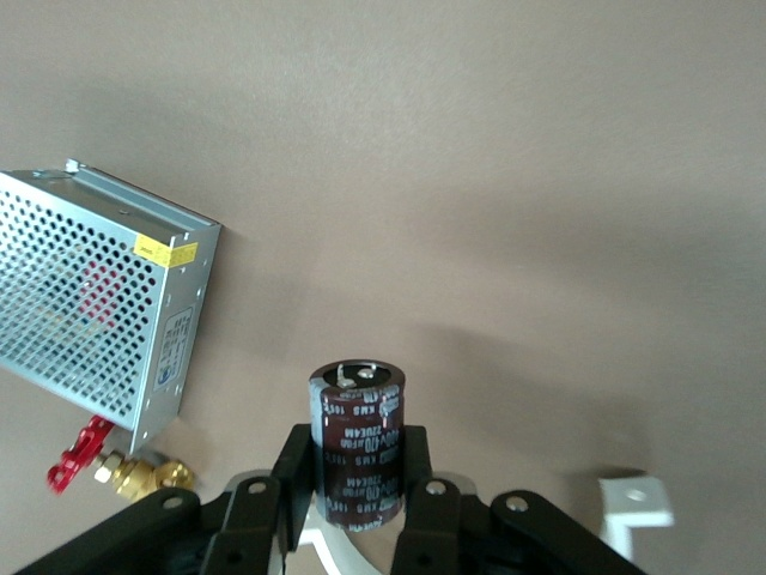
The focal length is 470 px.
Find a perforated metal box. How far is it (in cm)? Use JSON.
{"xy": [90, 300], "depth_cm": 23.1}
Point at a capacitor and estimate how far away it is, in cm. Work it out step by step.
Pixel: (357, 445)
Endpoints: (357, 359), (357, 531)
Size in pixels = 531 - 359 = 172 px
Real size ~ 5.3 cm
Distance = focal length * real size / size in pixels = 470 * 5.3 / 172 = 14.5 cm
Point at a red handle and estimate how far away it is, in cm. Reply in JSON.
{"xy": [81, 454], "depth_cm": 26.4}
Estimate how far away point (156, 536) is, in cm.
9.9
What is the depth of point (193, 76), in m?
0.225
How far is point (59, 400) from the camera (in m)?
0.308
